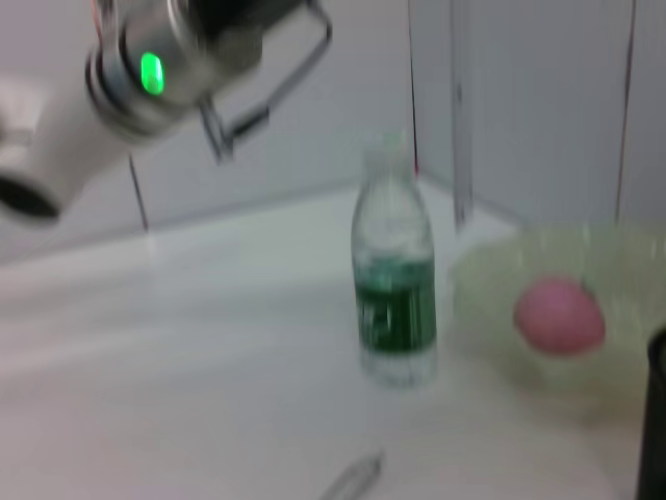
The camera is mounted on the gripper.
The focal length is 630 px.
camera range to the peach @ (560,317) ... 0.451 metres
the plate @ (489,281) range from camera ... 0.539 metres
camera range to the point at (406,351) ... 0.457 metres
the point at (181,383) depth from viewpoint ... 0.512 metres
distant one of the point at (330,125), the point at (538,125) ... the point at (330,125)
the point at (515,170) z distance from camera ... 0.729 metres
